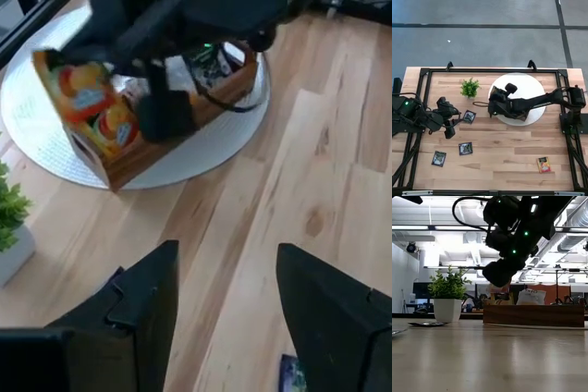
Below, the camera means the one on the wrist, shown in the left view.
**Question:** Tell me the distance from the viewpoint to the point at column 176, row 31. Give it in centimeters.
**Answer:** 24.5cm

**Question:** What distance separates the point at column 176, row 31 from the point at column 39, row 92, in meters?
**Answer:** 0.318m

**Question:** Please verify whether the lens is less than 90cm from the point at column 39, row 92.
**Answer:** Yep

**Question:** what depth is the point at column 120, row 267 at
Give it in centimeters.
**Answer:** 36.6cm

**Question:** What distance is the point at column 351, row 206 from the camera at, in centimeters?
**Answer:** 40.9cm

